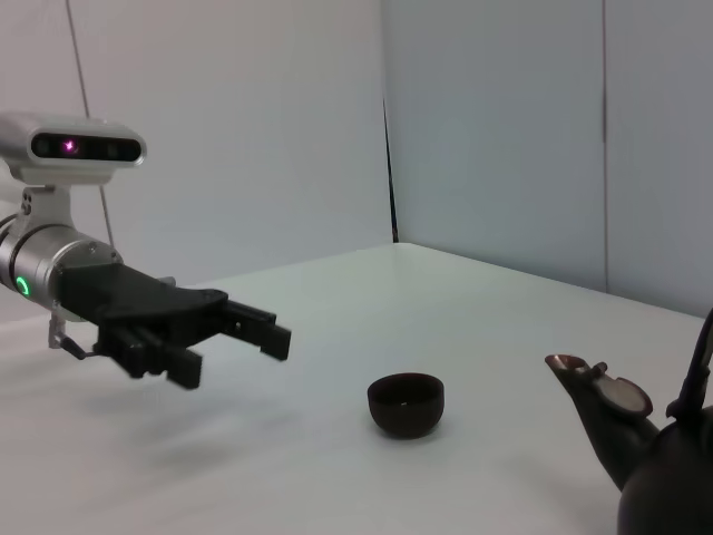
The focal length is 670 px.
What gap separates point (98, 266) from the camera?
1.489 ft

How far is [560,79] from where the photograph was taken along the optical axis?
2.308 feet

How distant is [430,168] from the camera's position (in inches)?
36.68

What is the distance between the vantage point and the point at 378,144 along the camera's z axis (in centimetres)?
98.9

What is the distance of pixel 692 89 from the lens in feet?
1.91

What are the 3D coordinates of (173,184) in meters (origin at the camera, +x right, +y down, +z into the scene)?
(-0.242, -0.107, 0.859)

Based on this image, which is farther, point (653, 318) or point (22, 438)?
point (653, 318)

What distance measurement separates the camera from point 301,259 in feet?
3.15

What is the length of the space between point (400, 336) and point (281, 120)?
16.25 inches

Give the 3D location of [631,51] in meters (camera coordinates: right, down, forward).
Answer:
(0.245, -0.200, 0.626)

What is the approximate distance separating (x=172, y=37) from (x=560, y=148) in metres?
0.48

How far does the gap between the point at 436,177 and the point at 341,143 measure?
146 mm

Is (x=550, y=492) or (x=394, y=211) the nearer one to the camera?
(x=550, y=492)

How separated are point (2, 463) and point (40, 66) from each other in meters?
0.49

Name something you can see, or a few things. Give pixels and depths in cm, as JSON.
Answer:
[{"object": "teacup", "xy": [407, 405], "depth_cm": 42.4}]

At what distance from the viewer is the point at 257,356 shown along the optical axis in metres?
0.61

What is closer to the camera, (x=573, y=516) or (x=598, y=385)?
(x=598, y=385)

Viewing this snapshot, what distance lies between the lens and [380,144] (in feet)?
3.25
